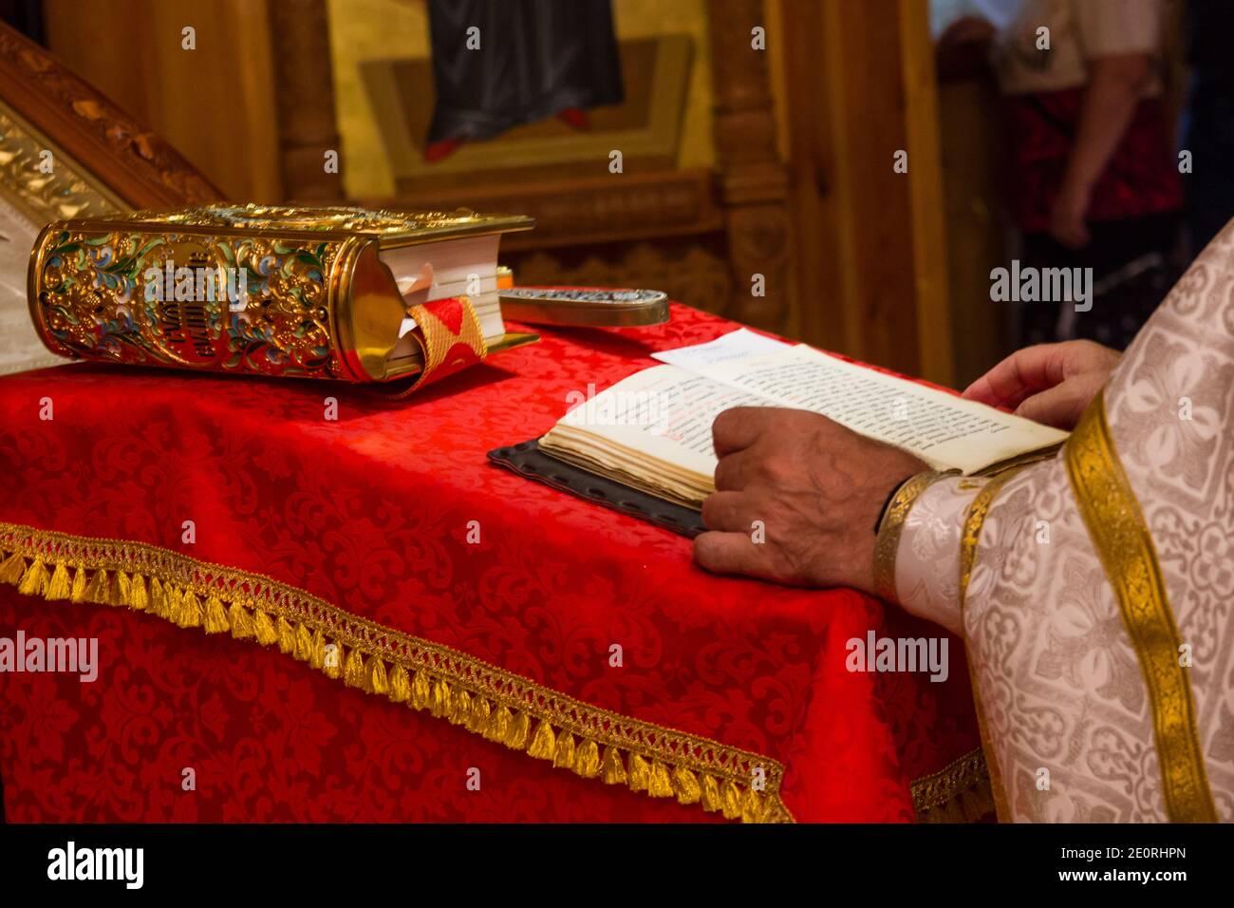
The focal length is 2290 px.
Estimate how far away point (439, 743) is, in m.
1.27
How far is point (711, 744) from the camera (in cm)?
115.5
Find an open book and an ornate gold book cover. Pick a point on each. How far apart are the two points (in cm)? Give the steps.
Open book: at (773, 373), depth ≈ 139.6 cm
Ornate gold book cover: at (254, 291), depth ≈ 131.7 cm
Gap across the image ≈ 30.7 cm
Depth gap = 139.6 − 131.7 = 7.9 cm
Total distance = √(gap across the image² + depth gap²) = √(30.7² + 7.9²) = 31.7 cm
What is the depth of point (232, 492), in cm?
131.6
